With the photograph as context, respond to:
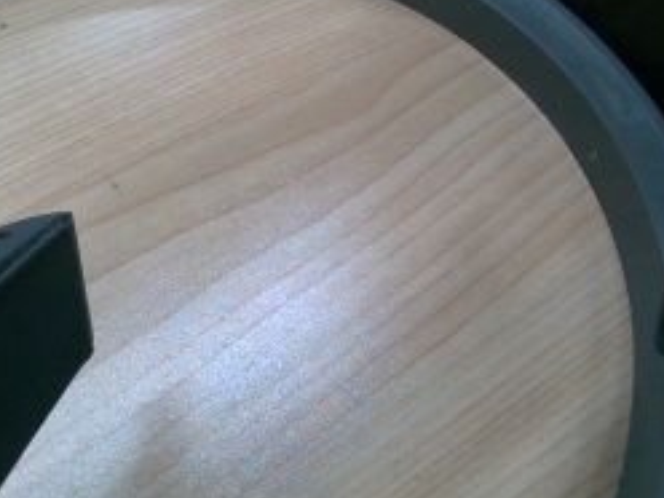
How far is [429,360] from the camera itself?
140 mm

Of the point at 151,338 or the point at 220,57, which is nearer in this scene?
the point at 151,338

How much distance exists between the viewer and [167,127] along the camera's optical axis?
6.49 inches

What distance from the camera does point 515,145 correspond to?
0.567ft

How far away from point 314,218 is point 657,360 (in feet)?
0.30

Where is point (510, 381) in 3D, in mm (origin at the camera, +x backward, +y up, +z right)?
(-140, -32, 43)

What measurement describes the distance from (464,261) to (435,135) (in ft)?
0.14

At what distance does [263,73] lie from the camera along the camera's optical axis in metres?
0.18

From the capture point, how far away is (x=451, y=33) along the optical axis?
0.19 m

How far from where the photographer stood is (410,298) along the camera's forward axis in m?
0.15

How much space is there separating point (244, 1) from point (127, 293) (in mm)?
107

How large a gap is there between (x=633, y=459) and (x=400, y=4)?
154mm

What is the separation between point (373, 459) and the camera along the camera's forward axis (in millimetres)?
129

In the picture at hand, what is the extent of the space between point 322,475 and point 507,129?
4.45 inches

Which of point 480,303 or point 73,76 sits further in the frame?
point 73,76

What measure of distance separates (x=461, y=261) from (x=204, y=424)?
7.6 cm

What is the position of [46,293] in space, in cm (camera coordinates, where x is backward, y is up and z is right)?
(-8.0, -0.6, -3.9)

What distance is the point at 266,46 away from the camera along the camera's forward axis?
0.599 ft

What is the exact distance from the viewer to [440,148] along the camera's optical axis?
0.17 meters

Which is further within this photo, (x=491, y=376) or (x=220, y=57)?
(x=220, y=57)

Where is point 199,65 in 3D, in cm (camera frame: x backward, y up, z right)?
(-17.7, 5.6, -4.0)
